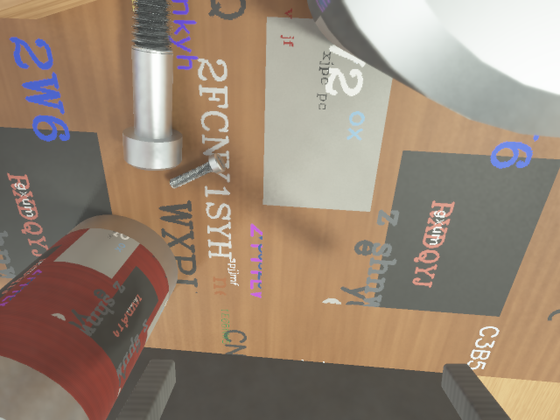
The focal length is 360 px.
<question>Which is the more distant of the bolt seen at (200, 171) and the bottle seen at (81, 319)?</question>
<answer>The bolt</answer>
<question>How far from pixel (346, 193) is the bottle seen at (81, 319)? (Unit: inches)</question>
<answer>Approx. 4.9 in</answer>
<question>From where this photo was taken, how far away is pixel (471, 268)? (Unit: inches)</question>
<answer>Approx. 7.5 in</answer>
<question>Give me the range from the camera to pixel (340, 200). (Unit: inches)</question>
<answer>Approx. 7.1 in</answer>
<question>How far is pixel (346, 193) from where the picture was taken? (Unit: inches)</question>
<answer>Approx. 7.0 in</answer>
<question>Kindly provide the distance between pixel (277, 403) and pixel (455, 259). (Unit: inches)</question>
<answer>Approx. 18.5 in</answer>
